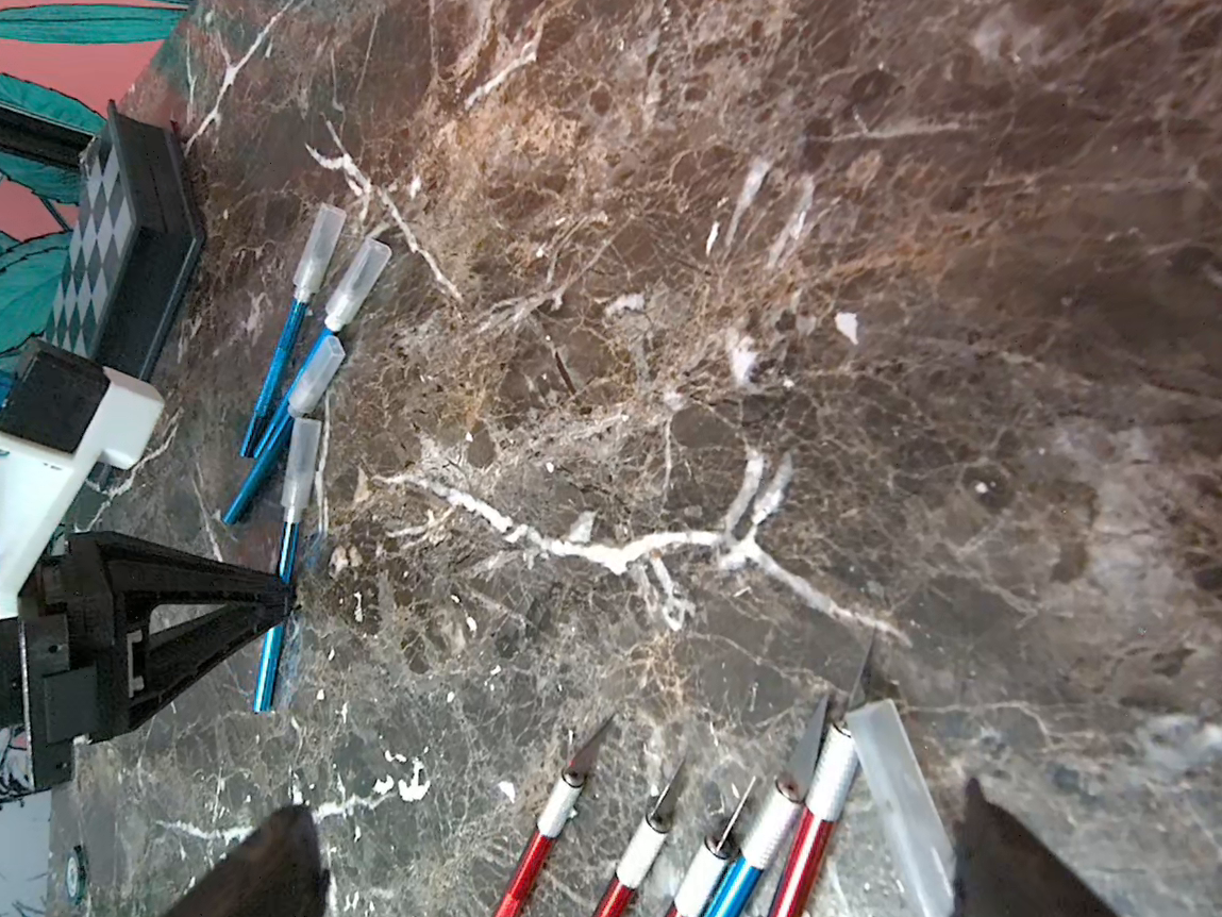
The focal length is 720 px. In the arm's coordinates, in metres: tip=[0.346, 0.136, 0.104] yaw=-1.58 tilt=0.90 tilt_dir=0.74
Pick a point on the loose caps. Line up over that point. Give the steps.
Loose caps: pixel (902, 803)
Going straight down, the gripper lands at: (878, 725)
Gap right in the image ≈ 0.004 m
Gap up in the image ≈ -0.015 m
Image right, in the arm's axes = (cos(yaw), sin(yaw)) = (cos(-1.58), sin(-1.58)) = (-0.009, -1.000)
Image up, in the arm's axes = (-sin(yaw), cos(yaw)) = (1.000, -0.009)
Move = gap right × image right + gap up × image up = 0.004 × (-0.009, -1.000) + (-0.015) × (1.000, -0.009) = (-0.015, -0.004) m
New position = tip + move = (0.346, 0.136) + (-0.015, -0.004) = (0.331, 0.132) m
Length of the move = √((-0.015)² + (-0.004)²) = 0.016 m
Already lined up (within 0.02 m)? 0.016 < 0.02, so yes
